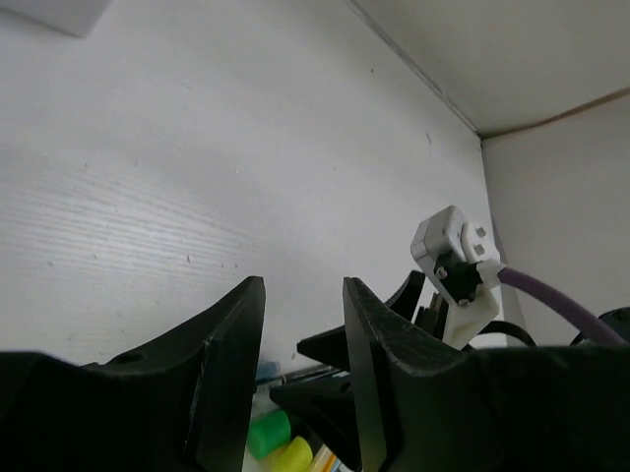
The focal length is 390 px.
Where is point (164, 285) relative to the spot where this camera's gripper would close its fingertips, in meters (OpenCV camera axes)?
(-0.104, 0.015, 0.125)

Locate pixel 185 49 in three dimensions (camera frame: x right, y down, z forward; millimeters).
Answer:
(-114, -165, 328)

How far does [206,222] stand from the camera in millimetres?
310

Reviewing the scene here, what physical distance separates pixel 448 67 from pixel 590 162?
1.251 ft

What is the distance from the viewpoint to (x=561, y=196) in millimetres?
836

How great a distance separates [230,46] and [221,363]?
0.361m

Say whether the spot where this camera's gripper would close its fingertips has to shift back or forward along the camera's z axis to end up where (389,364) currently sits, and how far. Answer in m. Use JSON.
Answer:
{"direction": "back", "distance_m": 0.085}

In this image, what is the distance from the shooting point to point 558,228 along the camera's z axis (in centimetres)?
82.3

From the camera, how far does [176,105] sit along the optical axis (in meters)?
0.311

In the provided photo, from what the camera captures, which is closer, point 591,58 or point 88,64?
point 88,64

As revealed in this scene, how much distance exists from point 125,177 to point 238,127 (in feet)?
0.399

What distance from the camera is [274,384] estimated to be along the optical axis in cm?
31.9

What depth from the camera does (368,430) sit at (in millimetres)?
81

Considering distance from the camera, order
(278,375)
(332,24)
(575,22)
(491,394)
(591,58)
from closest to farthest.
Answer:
(491,394) < (278,375) < (332,24) < (575,22) < (591,58)

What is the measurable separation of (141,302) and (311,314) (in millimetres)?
165

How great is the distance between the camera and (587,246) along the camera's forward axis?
78.4 centimetres

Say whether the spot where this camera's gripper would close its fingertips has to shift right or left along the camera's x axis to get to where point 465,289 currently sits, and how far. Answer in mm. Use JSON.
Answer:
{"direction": "right", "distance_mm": 78}

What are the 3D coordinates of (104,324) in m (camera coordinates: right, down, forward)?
(-0.134, 0.052, 0.241)

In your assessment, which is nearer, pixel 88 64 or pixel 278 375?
pixel 88 64

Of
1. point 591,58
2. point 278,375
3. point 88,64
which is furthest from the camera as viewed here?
point 591,58

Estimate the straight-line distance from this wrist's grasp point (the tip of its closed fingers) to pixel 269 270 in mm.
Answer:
202

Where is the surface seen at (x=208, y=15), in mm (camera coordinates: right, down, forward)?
(-102, -211, 355)

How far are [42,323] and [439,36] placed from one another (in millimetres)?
704

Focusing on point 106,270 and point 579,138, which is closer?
point 106,270

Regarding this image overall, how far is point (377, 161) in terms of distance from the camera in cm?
52.7

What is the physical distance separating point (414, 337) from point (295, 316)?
0.929 feet

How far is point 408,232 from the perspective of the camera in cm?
54.8
